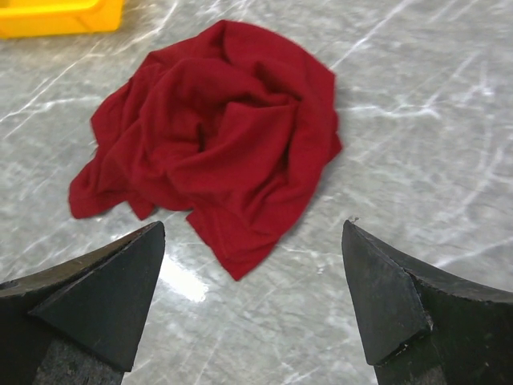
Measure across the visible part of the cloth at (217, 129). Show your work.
True size ≈ 22.9 cm
Endpoints: (187, 209), (257, 26)
Size in the image = sqrt((257 - 187)^2 + (209 - 26)^2) = 196 px
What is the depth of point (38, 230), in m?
0.420
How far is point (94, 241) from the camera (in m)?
0.403
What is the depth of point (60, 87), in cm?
46.3
